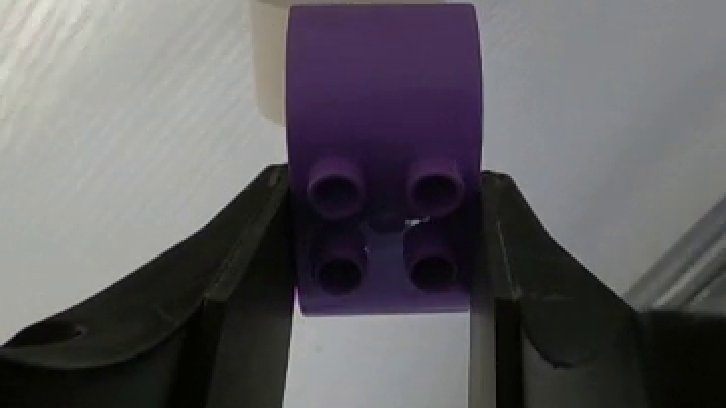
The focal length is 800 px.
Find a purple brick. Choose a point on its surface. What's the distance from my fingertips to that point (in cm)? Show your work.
Where the fingertips would meet: at (371, 191), depth ≈ 14.9 cm
Purple brick: at (384, 75), depth ≈ 12.5 cm
Ahead = object depth - fingertip depth = 12.5 - 14.9 = -2.4 cm
Right of the fingertips ≈ 0.3 cm
Down from the fingertips ≈ -2.1 cm
Total distance = sqrt(ahead^2 + right^2 + down^2) = sqrt((-2.4)^2 + 0.3^2 + (-2.1)^2) = 3.2 cm
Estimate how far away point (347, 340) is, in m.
0.299
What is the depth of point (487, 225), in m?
0.115
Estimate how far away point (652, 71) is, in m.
0.272
